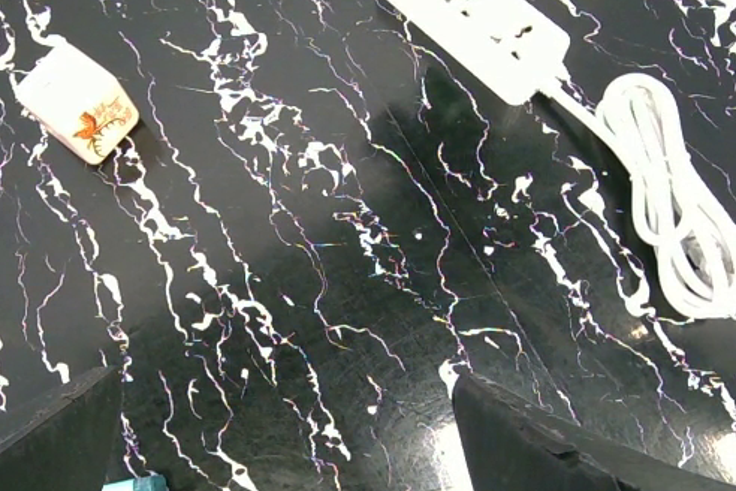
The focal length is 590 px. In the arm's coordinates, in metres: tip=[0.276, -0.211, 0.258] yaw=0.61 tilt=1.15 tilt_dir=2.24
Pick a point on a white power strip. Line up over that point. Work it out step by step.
White power strip: pixel (497, 36)
Spot straight below the gripper: (336, 447)
Offset right in the image ≈ 0.119 m
Offset up in the image ≈ 0.283 m
Image right, in the arm's axes = (cos(yaw), sin(yaw)) = (cos(0.61), sin(0.61)) = (0.820, 0.573)
Image up, in the arm's axes = (-sin(yaw), cos(yaw)) = (-0.573, 0.820)
Move = offset right × image right + offset up × image up = 0.119 × (0.820, 0.573) + 0.283 × (-0.573, 0.820) = (-0.065, 0.300) m
New position = tip + move = (0.276, -0.211) + (-0.065, 0.300) = (0.211, 0.089) m
Length of the move = √((-0.065)² + 0.300²) = 0.307 m
Already lined up (within 0.02 m)? 0.307 ≥ 0.02, so no
